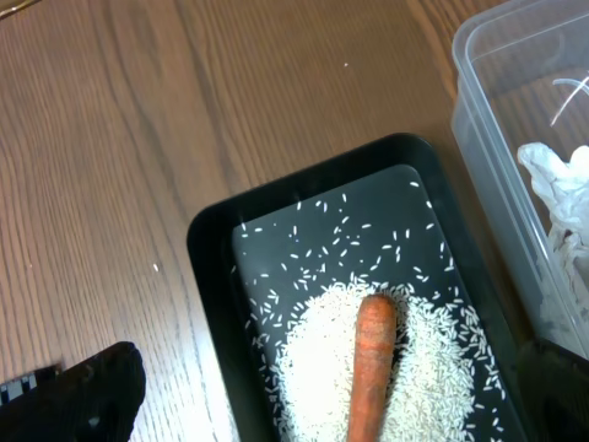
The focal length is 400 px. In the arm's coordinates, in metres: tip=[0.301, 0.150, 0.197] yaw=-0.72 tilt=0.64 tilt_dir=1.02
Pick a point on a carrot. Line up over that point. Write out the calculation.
Carrot: at (377, 319)
Spot straight below the gripper: (358, 316)
Error right in the picture ≈ 0.013 m
Error up in the picture ≈ -0.002 m
Picture right, in the arm's axes = (cos(yaw), sin(yaw)) = (cos(-0.72), sin(-0.72)) = (0.752, -0.659)
Picture up, in the arm's axes = (-sin(yaw), cos(yaw)) = (0.659, 0.752)
Move = error right × picture right + error up × picture up = 0.013 × (0.752, -0.659) + (-0.002) × (0.659, 0.752) = (0.008, -0.010) m
Goal = tip + move = (0.301, 0.150) + (0.008, -0.010) = (0.309, 0.140) m
Length of the move = √(0.008² + (-0.010)²) = 0.013 m
Lined up before moving (within 0.02 m)? 0.013 < 0.02, so yes
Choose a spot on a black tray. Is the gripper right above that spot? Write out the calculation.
Black tray: at (238, 253)
Spot straight below the gripper: (358, 316)
Error right in the picture ≈ -0.097 m
Error up in the picture ≈ 0.045 m
Picture right, in the arm's axes = (cos(yaw), sin(yaw)) = (cos(-0.72), sin(-0.72)) = (0.752, -0.659)
Picture up, in the arm's axes = (-sin(yaw), cos(yaw)) = (0.659, 0.752)
Move = error right × picture right + error up × picture up = -0.097 × (0.752, -0.659) + 0.045 × (0.659, 0.752) = (-0.043, 0.098) m
Goal = tip + move = (0.301, 0.150) + (-0.043, 0.098) = (0.258, 0.248) m
Length of the move = √((-0.043)² + 0.098²) = 0.107 m
Lined up (within 0.02 m)? 0.107 ≥ 0.02, so no
